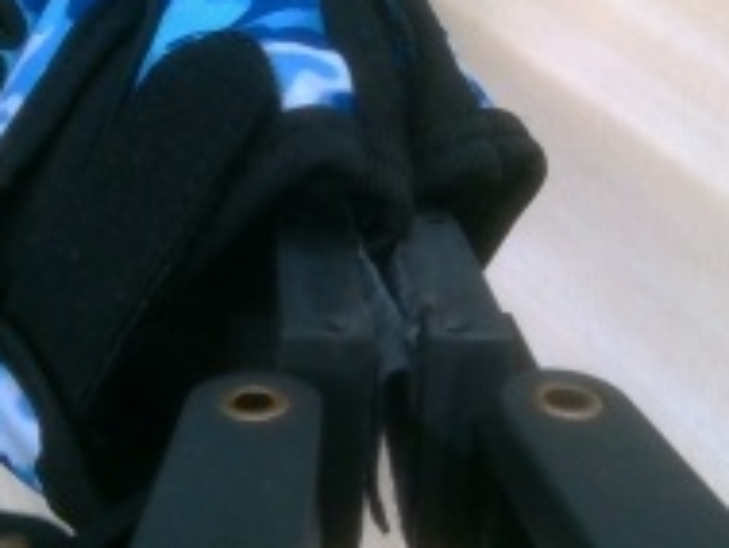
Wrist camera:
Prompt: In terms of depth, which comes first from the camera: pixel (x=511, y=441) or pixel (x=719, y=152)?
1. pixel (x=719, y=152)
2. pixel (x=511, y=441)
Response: 2

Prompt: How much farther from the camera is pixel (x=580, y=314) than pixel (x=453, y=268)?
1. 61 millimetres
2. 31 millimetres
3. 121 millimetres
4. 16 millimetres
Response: 3

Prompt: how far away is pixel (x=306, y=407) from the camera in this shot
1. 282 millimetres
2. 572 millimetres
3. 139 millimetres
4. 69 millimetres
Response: 4

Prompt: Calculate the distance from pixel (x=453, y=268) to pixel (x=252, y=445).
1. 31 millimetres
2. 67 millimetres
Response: 1

